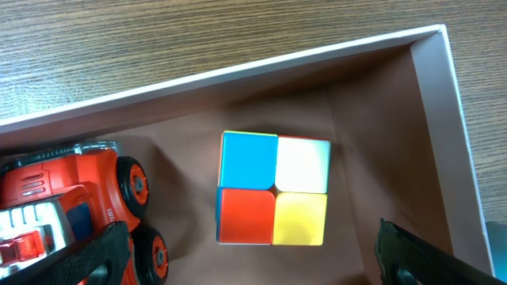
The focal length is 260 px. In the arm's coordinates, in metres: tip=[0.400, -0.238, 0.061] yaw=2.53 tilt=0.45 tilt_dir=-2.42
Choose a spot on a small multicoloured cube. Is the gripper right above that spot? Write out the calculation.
Small multicoloured cube: at (272, 191)
Where the gripper would land: (246, 217)
Error right in the image ≈ 0.011 m
Error up in the image ≈ 0.012 m
Image right, in the arm's axes = (cos(yaw), sin(yaw)) = (cos(2.53), sin(2.53)) = (-0.819, 0.574)
Image up, in the arm's axes = (-sin(yaw), cos(yaw)) = (-0.574, -0.819)
Move = error right · image right + error up · image up = 0.011 · (-0.819, 0.574) + 0.012 · (-0.574, -0.819) = (-0.016, -0.004) m
New position = tip + move = (0.400, -0.238) + (-0.016, -0.004) = (0.384, -0.242) m
Length of the move = √((-0.016)² + (-0.004)²) = 0.016 m
Lined up (within 0.02 m)? 0.016 < 0.02, so yes
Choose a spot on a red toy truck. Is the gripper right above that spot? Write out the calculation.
Red toy truck: at (74, 187)
Where the gripper would land: (246, 217)
Error right in the image ≈ -0.073 m
Error up in the image ≈ 0.014 m
Image right, in the arm's axes = (cos(yaw), sin(yaw)) = (cos(2.53), sin(2.53)) = (-0.819, 0.574)
Image up, in the arm's axes = (-sin(yaw), cos(yaw)) = (-0.574, -0.819)
Move = error right · image right + error up · image up = -0.073 · (-0.819, 0.574) + 0.014 · (-0.574, -0.819) = (0.052, -0.053) m
New position = tip + move = (0.400, -0.238) + (0.052, -0.053) = (0.452, -0.291) m
Length of the move = √(0.052² + (-0.053)²) = 0.074 m
Lined up (within 0.02 m)? 0.074 ≥ 0.02, so no
